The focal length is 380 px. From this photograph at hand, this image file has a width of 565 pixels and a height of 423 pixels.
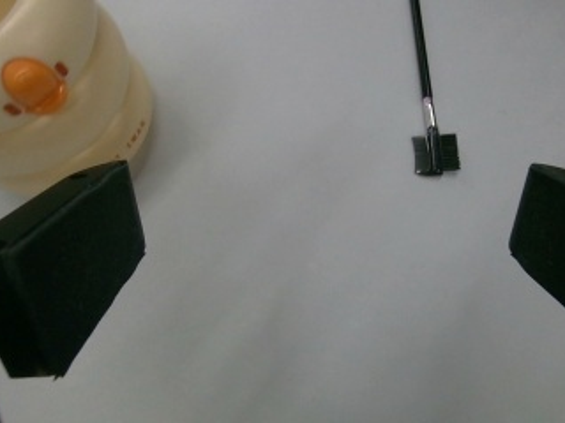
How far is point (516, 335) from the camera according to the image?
0.622 ft

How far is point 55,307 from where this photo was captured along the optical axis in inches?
2.55

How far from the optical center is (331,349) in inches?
7.55

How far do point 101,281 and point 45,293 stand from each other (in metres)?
0.01

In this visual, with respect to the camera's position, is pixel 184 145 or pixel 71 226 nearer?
pixel 71 226

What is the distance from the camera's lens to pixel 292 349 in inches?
7.58

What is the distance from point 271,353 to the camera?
19.3 centimetres

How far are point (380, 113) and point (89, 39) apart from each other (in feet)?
0.51

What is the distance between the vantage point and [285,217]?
214 millimetres

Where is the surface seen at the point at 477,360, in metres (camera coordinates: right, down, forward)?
(0.099, 0.076, 0.187)

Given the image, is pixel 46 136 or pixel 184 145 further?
pixel 184 145

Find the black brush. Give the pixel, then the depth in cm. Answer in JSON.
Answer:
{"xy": [426, 97], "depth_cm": 23.2}

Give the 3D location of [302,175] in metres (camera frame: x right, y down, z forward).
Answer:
(0.012, -0.021, 0.222)

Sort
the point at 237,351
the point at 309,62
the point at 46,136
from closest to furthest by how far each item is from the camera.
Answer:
the point at 46,136, the point at 237,351, the point at 309,62

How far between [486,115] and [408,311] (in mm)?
131

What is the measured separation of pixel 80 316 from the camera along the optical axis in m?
0.07

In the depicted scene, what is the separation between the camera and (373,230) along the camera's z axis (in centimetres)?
21.0

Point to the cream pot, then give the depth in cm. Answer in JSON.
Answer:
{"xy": [27, 90], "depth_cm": 14.1}

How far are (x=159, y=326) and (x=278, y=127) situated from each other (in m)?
0.13
